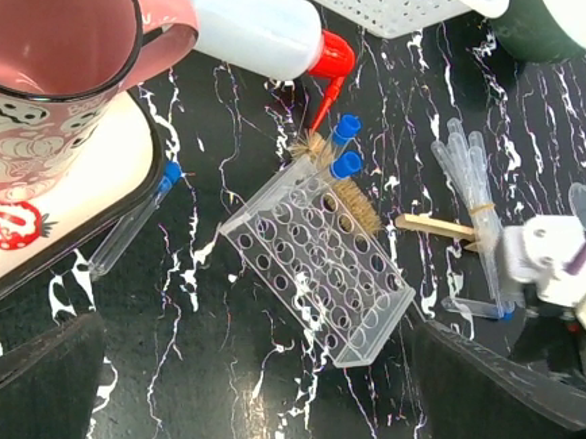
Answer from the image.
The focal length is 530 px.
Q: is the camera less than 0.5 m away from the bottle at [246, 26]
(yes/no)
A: Yes
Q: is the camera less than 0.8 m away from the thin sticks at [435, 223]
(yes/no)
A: Yes
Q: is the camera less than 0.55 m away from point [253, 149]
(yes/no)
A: Yes
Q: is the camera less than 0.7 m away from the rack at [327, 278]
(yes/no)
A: Yes
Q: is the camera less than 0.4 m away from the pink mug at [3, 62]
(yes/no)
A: Yes
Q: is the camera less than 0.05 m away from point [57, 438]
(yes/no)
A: No
